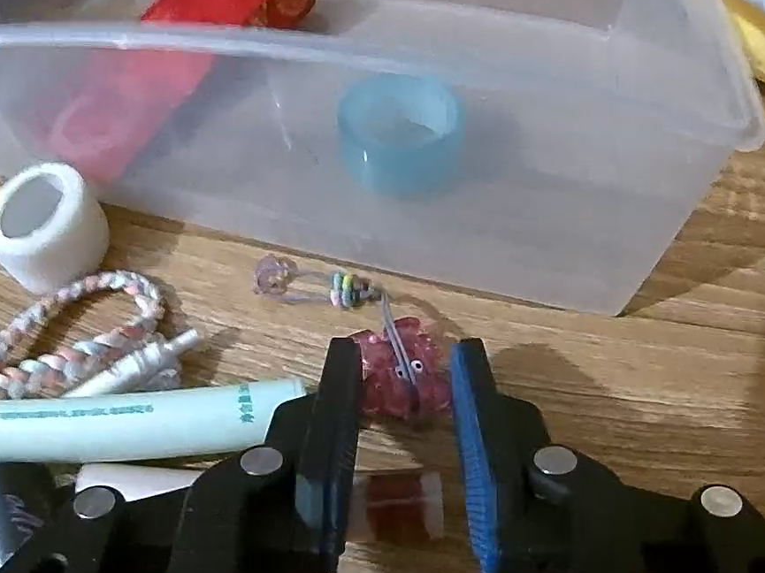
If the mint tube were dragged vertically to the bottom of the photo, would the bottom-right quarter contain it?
No
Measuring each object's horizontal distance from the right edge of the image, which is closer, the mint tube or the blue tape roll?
The blue tape roll
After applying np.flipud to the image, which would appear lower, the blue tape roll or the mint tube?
The blue tape roll
